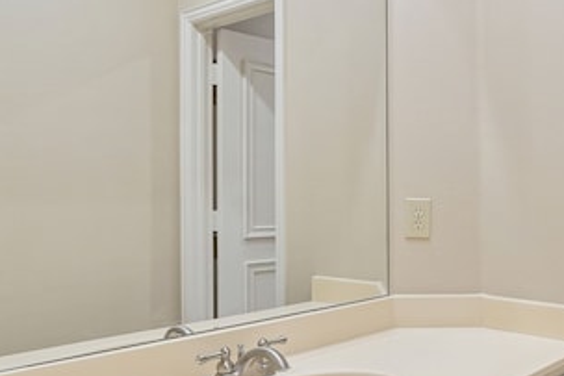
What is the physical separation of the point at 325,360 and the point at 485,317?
1.88 feet

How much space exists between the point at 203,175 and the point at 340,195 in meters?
0.46

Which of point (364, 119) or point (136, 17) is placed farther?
point (364, 119)

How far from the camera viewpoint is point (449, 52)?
5.76 feet

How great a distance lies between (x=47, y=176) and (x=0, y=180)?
0.08 metres

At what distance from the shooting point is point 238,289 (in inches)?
58.2

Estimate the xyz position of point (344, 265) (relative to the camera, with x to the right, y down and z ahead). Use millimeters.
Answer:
(185, 225, 1698)

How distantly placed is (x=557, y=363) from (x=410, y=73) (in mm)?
934

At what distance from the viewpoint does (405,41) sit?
1.77 meters

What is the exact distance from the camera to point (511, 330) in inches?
64.1

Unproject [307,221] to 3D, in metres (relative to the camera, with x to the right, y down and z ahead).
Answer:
(0.08, 0.09, 1.65)

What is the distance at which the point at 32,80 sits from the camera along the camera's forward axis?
3.91ft

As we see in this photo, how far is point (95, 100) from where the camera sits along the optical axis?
1270 millimetres

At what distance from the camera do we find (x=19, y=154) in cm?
117

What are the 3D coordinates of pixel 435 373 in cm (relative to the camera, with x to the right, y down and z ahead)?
(34, 41, 126)

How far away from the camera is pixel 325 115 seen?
67.0 inches

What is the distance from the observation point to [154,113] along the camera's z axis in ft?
4.41

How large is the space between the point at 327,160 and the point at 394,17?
493 mm

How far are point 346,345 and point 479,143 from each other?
0.73 m

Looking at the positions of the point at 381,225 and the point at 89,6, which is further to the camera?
the point at 381,225

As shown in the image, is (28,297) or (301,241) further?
(301,241)
